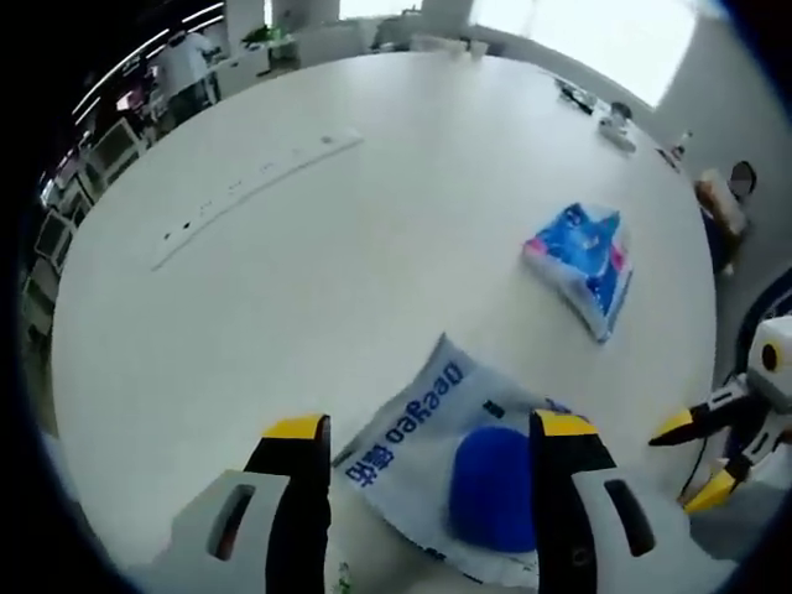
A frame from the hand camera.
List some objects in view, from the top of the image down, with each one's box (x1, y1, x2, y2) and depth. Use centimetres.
- white power strip: [151, 129, 363, 270], 24.4 cm
- white plastic packet: [523, 203, 632, 342], 21.1 cm
- white plastic packet: [333, 335, 569, 588], 12.8 cm

